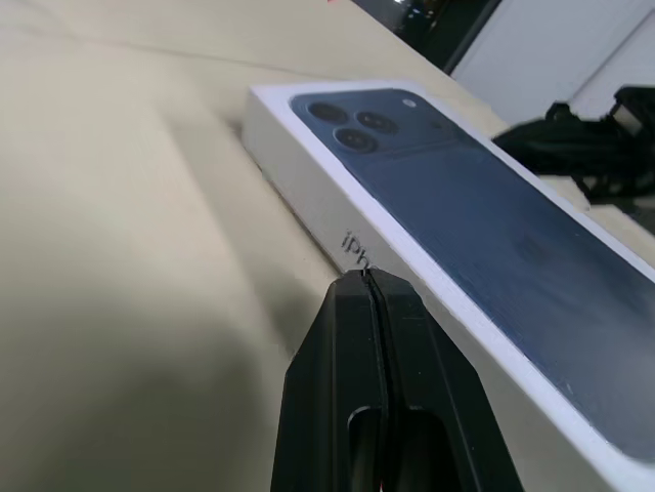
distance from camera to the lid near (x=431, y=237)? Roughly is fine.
about 120 millimetres
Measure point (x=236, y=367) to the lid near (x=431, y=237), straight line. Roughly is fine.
about 66 millimetres
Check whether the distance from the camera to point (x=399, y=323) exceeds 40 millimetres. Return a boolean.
true
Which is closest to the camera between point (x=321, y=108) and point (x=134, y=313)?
point (x=134, y=313)
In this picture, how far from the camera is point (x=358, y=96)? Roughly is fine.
about 178 millimetres
